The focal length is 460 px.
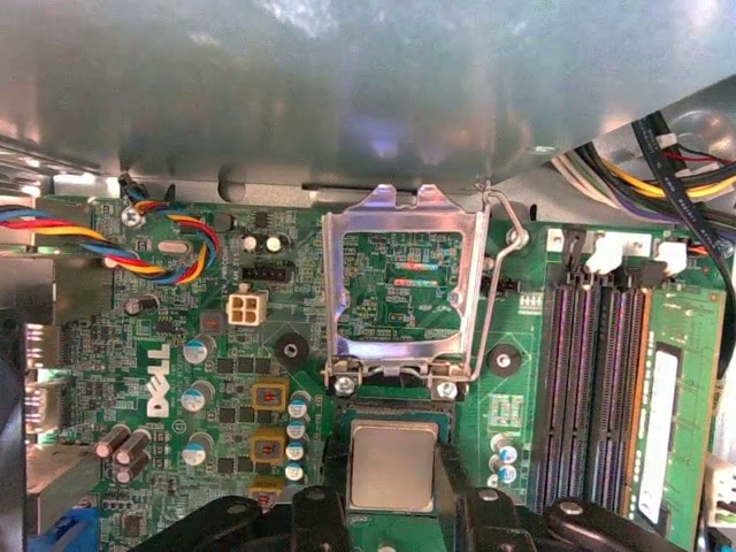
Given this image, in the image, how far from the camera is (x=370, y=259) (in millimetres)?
160

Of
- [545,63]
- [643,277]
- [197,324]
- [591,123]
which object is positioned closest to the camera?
[545,63]

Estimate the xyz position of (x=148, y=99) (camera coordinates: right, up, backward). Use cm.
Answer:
(-3.4, 2.8, -7.0)

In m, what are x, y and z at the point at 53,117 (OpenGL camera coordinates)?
(-0.059, 0.031, -0.085)

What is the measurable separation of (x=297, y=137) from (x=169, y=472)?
13.5cm

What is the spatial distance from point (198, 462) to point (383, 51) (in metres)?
0.15

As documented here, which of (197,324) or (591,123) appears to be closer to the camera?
(591,123)

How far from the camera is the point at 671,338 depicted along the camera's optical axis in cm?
14.1

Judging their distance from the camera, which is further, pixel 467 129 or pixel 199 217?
pixel 199 217

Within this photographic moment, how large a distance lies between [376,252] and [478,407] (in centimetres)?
6.7

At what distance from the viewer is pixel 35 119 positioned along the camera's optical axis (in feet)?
0.28

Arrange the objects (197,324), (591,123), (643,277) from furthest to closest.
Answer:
1. (197,324)
2. (643,277)
3. (591,123)

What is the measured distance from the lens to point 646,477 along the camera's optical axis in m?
0.15

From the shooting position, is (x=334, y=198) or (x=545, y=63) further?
(x=334, y=198)

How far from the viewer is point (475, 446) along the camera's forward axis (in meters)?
0.17

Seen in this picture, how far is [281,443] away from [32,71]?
12.7cm

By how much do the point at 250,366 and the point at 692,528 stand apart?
0.474ft

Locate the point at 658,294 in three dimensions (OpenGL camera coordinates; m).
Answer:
(0.095, -0.004, -0.147)

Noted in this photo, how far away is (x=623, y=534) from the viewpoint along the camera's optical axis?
0.10 meters

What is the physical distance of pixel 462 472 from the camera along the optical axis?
13.6cm

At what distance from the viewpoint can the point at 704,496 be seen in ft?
0.47

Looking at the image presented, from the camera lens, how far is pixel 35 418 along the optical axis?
0.15 m

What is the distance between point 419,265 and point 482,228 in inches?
1.29
